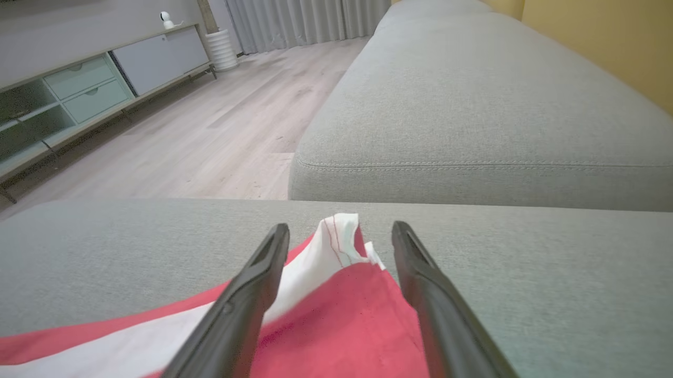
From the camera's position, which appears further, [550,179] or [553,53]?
[553,53]

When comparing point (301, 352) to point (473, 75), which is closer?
point (301, 352)

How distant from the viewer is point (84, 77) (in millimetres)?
1519

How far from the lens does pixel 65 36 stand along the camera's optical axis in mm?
1638

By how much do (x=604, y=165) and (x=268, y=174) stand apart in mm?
950

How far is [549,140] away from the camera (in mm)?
306

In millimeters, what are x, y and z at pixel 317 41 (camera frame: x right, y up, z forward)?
(-242, 2061, 3131)

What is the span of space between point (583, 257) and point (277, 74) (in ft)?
8.355

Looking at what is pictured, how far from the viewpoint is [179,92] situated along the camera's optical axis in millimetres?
2415

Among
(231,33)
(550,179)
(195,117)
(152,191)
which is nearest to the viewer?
(550,179)

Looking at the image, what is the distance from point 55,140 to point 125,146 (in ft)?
1.126

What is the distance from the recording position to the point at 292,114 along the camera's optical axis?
1.482 metres

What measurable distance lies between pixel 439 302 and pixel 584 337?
11.3 centimetres

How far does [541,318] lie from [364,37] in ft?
11.345

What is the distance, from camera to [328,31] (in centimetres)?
303.0

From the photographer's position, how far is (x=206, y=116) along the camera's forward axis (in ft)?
5.621

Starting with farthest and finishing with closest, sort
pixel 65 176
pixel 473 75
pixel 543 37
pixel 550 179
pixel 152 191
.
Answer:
pixel 65 176
pixel 152 191
pixel 543 37
pixel 473 75
pixel 550 179

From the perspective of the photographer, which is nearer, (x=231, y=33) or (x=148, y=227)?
(x=148, y=227)

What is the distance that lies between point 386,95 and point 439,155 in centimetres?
18.0

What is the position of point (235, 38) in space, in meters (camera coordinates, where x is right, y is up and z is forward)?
(-1.308, 2.230, 3.290)

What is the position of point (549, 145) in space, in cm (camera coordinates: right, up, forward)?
(25.4, 7.8, 30.3)

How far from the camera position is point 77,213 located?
32.2cm

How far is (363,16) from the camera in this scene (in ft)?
9.395
